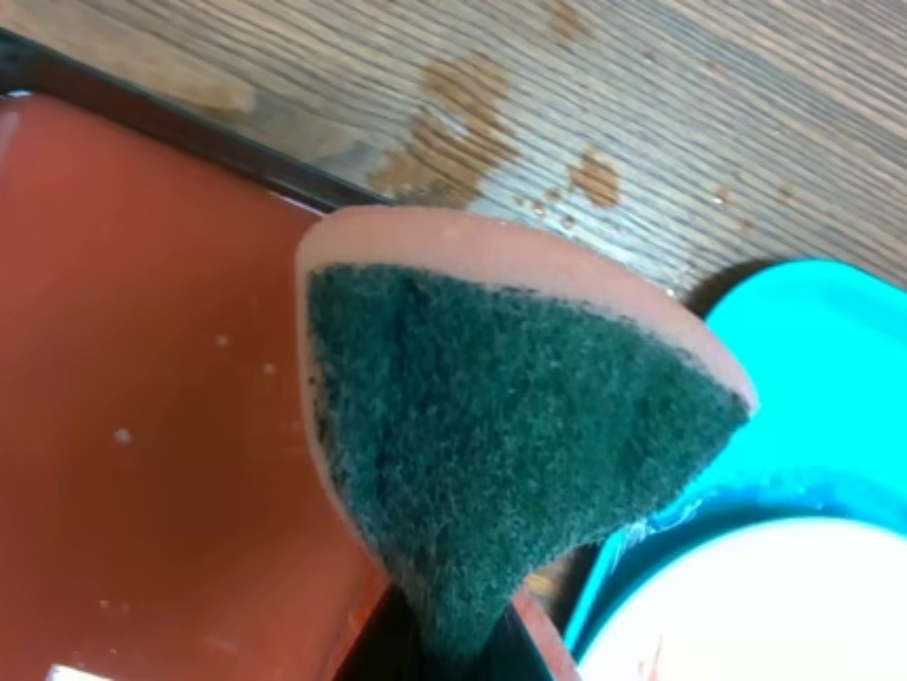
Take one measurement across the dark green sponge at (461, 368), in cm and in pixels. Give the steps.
Actual size ≈ 3.9 cm
Edge pixels: (380, 265), (596, 539)
Size in the image = √((596 - 380)² + (539 - 265)²) = 349 px
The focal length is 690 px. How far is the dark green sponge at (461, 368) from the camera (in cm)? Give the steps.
Depth = focal length × actual size / size in the image = 690 × 3.9 / 349 = 7.7 cm
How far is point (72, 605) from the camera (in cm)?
23.7
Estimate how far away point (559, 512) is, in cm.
7.6
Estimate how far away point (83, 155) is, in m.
0.218
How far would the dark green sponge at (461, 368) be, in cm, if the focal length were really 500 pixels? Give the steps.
Depth = focal length × actual size / size in the image = 500 × 3.9 / 349 = 5.6 cm
